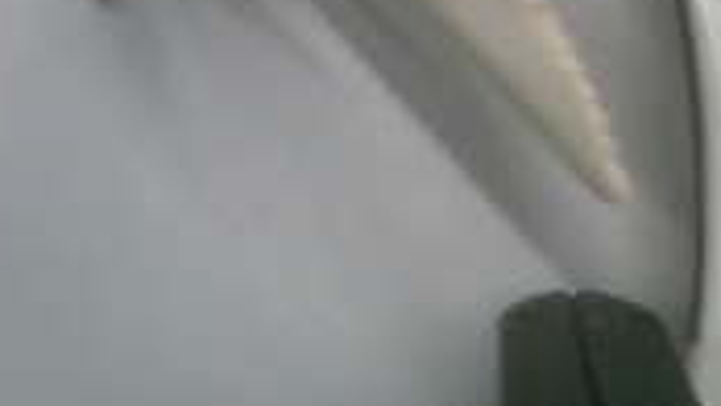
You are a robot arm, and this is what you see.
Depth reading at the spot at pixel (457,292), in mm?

114 mm, roughly.

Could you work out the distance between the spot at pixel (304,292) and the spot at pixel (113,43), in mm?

approx 42 mm

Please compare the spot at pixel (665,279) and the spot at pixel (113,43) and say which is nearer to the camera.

The spot at pixel (665,279) is nearer.

